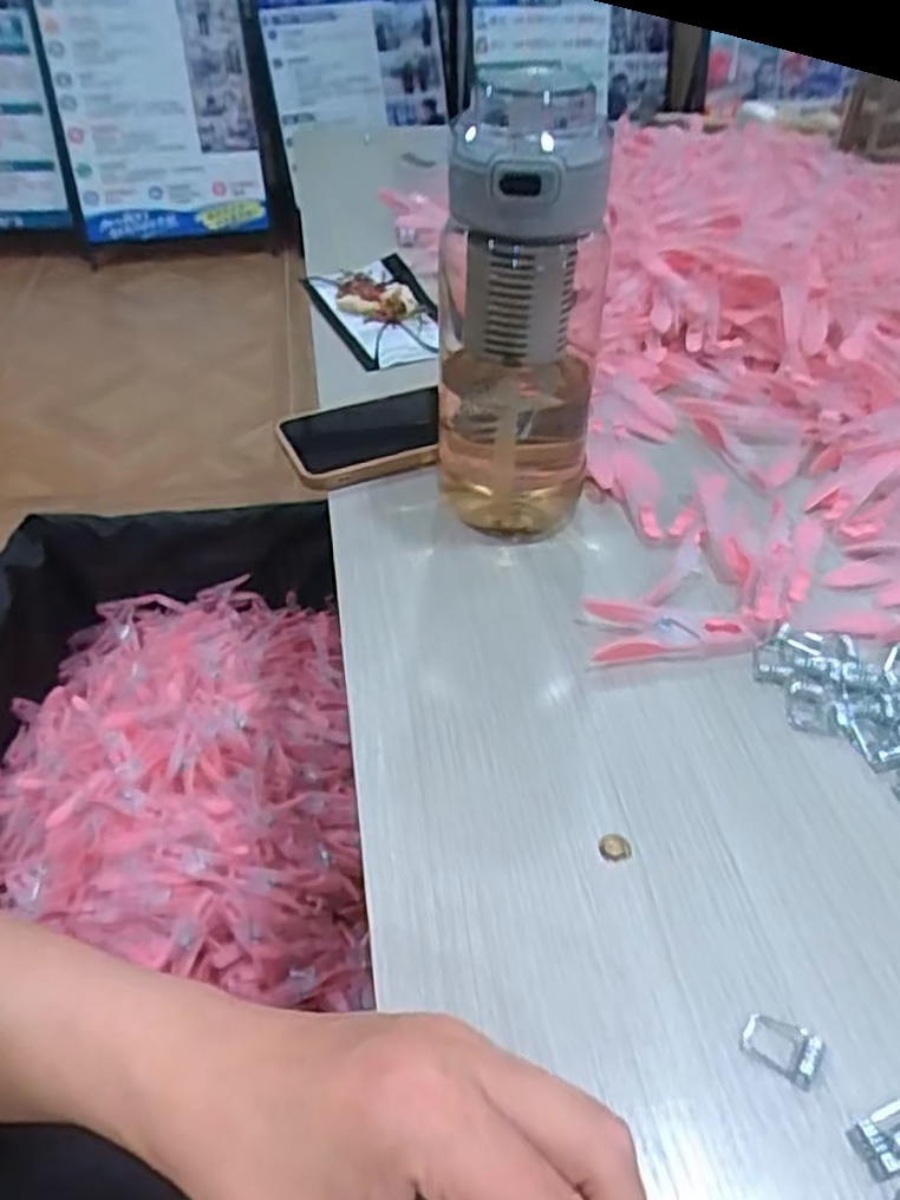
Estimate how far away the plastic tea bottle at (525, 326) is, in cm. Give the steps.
Endpoints: (528, 62), (516, 536)
True span ≈ 23.8 cm
Apparent span = √((528 - 516)² + (536 - 62)²) = 474 px
Focal length ≈ 840 px
Distance from the camera = focal length · true span / apparent span = 840 · 23.8 / 474 = 42.2 cm
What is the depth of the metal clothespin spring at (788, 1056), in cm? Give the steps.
Endpoints: (743, 1026), (821, 1069)
True span ≈ 2.8 cm
Apparent span = √((821 - 743)² + (1069 - 1026)²) = 89 px
Distance from the camera = focal length · true span / apparent span = 840 · 2.8 / 89 = 26.4 cm
